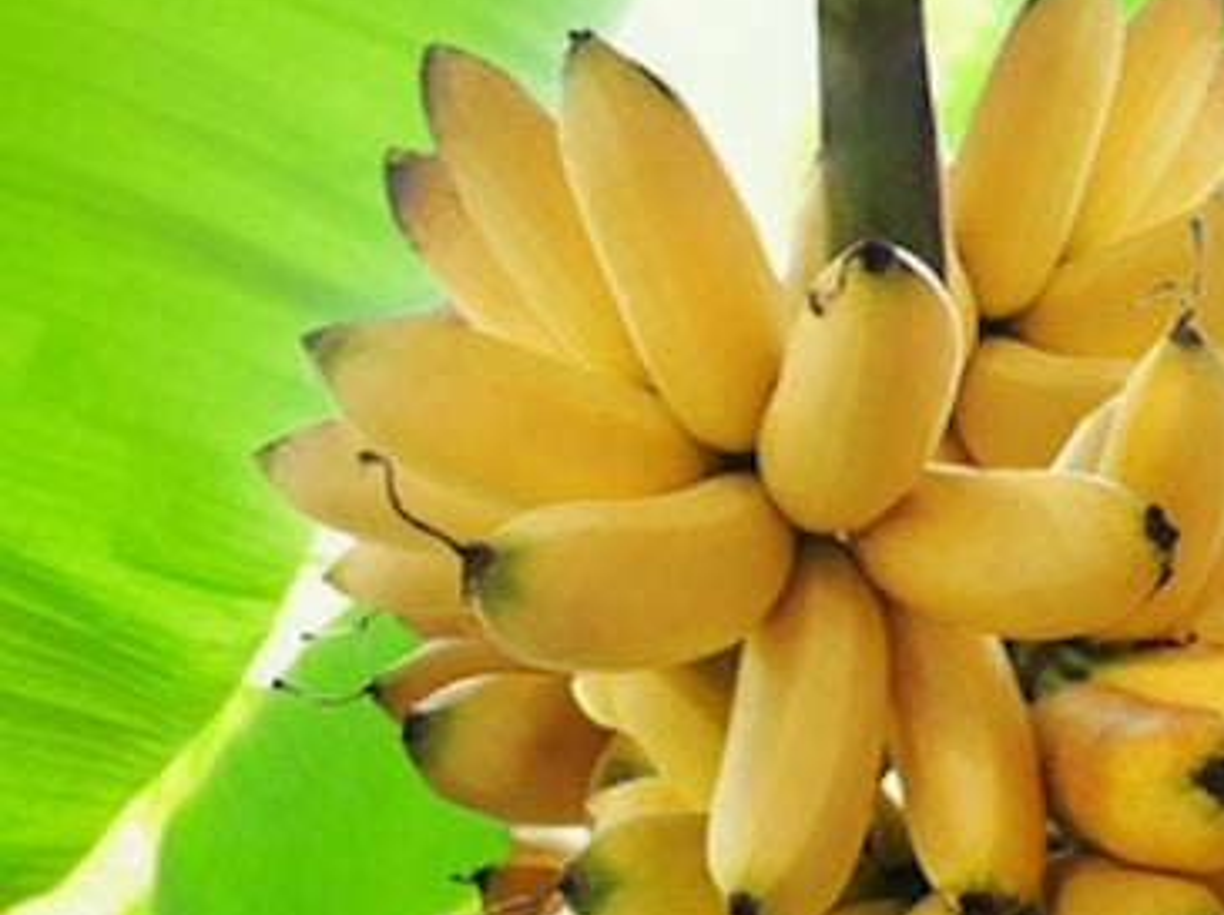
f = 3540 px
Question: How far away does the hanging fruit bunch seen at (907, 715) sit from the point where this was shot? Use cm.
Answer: The depth is 89 centimetres.

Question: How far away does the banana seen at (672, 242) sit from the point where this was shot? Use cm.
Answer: The depth is 89 centimetres.

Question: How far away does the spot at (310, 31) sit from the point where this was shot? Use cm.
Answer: The depth is 109 centimetres.

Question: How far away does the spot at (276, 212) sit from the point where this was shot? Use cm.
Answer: The depth is 111 centimetres.

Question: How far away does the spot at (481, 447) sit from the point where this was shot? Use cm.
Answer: The depth is 88 centimetres.

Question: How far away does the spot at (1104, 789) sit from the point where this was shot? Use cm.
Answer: The depth is 88 centimetres.

